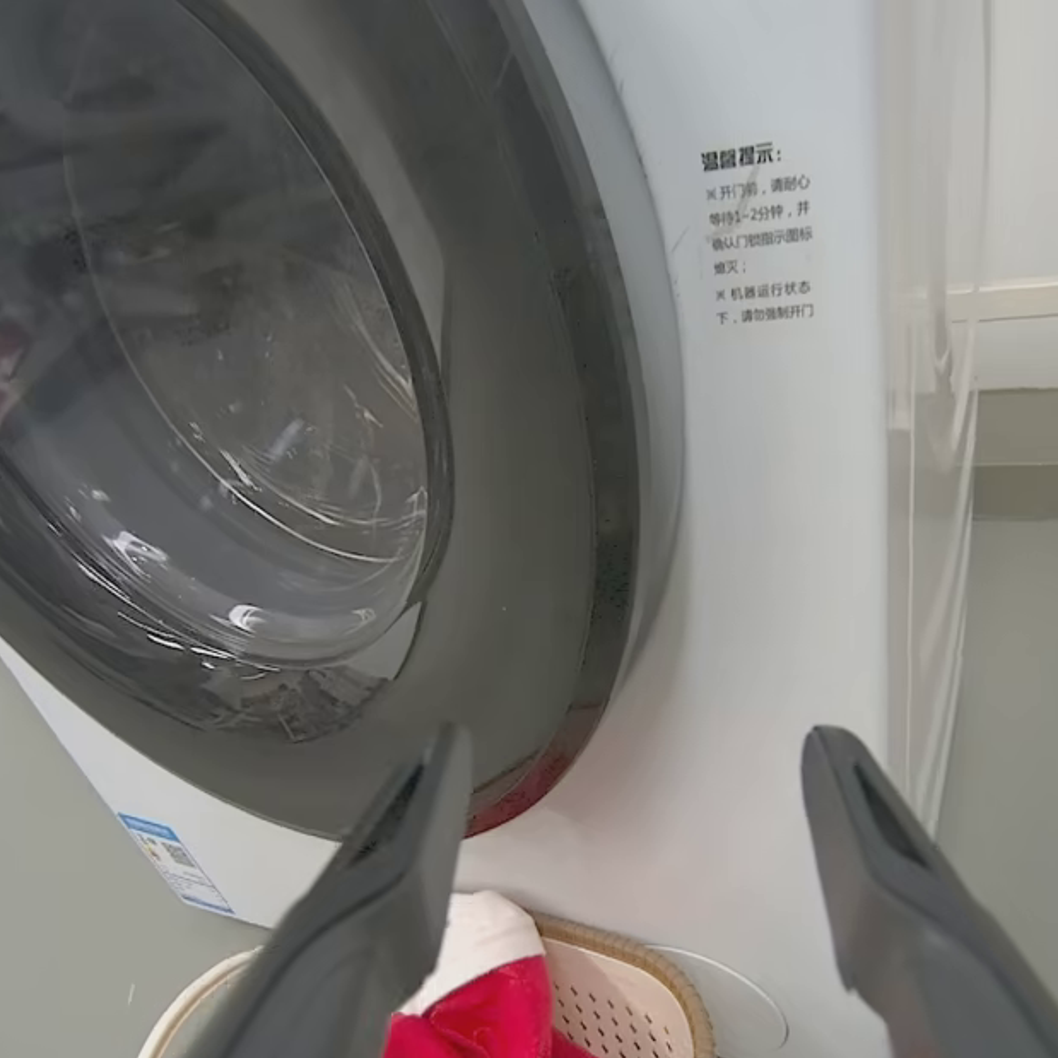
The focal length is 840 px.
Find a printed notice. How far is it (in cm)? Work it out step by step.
Pixel: (758, 258)
Endpoints: (708, 236), (816, 232)
Size in pixels = sqrt((816 - 708)^2 + (236 - 232)^2) = 108 px
Physical size: about 3.1 cm
Distance from the camera = focal length * physical size / size in pixels = 840 * 3.1 / 108 = 24.1 cm
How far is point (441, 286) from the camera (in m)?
0.25
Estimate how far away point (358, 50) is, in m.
0.22
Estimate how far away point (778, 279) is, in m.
0.25
